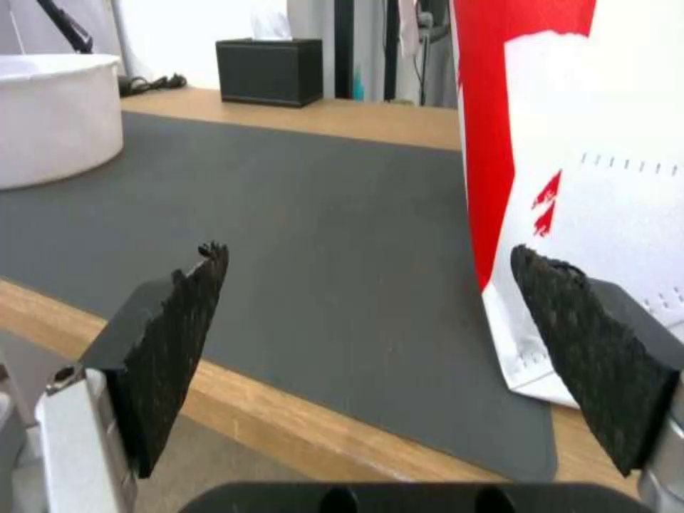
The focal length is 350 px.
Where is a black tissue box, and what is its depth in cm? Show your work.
Location: (260, 72)
Edges: (219, 73), (322, 73)
Size in pixels = 322 − 219 = 103 px
Real size ≈ 22.9 cm
Distance = focal length × real size ÷ size in pixels = 350 × 22.9 ÷ 103 = 77.8 cm
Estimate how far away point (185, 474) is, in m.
1.078
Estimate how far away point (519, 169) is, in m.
0.179
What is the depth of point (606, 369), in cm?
8.6
